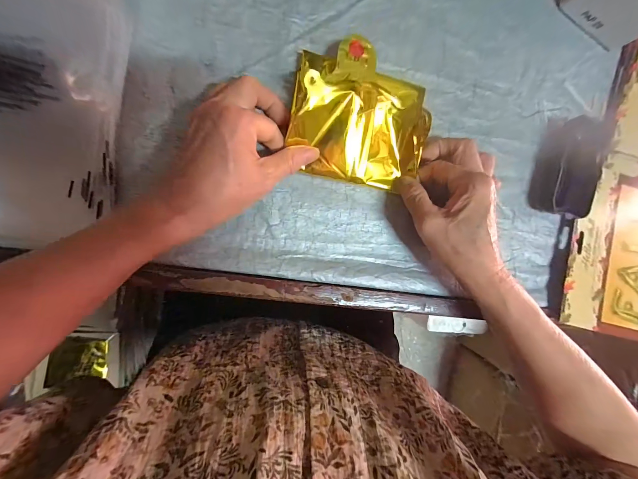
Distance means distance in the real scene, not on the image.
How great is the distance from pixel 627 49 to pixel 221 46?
47.0cm

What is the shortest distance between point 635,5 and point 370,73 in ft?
0.94

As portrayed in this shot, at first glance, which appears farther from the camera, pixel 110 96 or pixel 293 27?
pixel 293 27

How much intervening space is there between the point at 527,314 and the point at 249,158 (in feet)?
0.89

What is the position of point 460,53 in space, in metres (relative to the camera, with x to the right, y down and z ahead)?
(0.158, -0.206, 0.313)

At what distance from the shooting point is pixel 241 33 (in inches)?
10.75

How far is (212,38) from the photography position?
0.27m

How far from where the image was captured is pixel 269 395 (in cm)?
21.9

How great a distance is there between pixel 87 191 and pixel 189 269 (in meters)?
0.11

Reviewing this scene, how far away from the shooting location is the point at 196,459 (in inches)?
6.77

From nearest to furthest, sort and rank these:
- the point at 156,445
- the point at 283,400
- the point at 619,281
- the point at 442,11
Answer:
1. the point at 156,445
2. the point at 283,400
3. the point at 442,11
4. the point at 619,281

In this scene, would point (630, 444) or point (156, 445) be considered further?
point (630, 444)

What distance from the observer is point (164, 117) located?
26.4cm

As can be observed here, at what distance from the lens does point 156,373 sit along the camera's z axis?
0.23 meters

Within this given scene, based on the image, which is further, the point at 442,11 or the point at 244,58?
the point at 442,11

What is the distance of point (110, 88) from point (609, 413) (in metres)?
0.52

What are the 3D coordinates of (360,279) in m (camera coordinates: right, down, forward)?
(0.044, 0.042, 0.296)

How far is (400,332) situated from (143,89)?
1.09 metres

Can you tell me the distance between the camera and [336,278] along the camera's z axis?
0.952 ft

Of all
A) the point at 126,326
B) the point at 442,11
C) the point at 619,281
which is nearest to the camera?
the point at 442,11

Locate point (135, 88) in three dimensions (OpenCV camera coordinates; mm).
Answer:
(-166, -137, 255)

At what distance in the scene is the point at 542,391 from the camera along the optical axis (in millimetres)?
265

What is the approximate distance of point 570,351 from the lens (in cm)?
24.8
